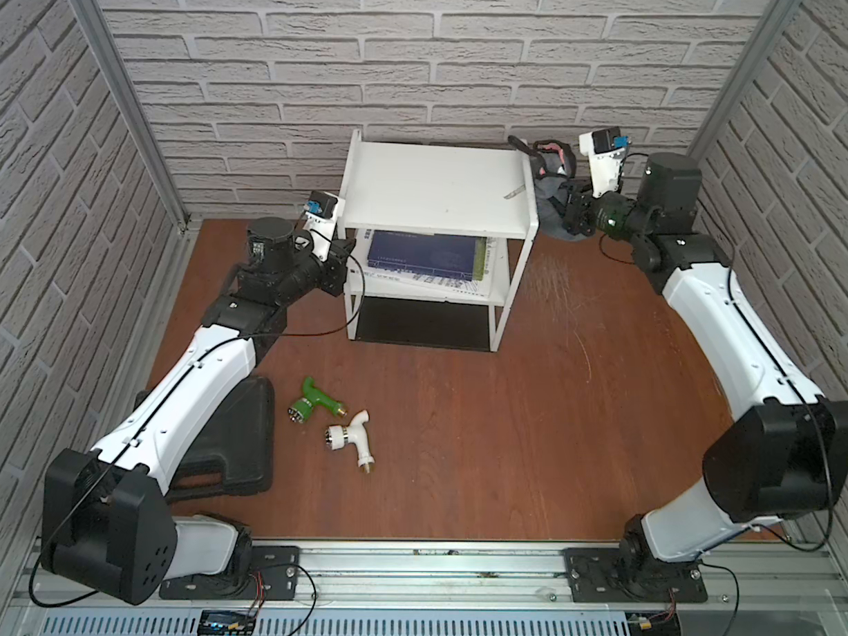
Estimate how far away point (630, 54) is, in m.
0.95
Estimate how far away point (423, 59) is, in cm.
94.8
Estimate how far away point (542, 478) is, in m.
0.85
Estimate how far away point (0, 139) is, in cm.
68.6
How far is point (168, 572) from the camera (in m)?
0.46
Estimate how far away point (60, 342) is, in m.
0.83
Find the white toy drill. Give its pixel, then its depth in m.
(337, 437), 0.859 m
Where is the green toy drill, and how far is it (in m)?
(312, 396), 0.923 m
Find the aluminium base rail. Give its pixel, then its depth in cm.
(407, 579), 76.1 cm
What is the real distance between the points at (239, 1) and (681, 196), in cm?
77.1
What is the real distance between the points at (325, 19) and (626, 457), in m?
0.94
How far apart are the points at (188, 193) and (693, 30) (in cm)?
111.6
